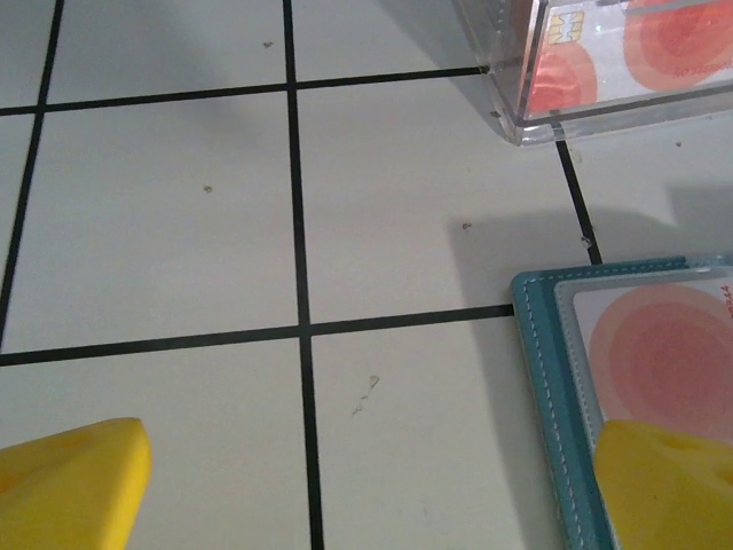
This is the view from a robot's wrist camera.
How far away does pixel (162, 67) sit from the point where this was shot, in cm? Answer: 18.4 centimetres
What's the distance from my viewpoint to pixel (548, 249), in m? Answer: 0.154 metres
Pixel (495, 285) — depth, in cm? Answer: 15.0 centimetres
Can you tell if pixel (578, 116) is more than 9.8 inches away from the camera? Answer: no
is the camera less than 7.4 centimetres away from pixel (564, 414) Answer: no
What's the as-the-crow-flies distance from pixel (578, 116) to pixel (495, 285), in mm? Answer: 73 millimetres
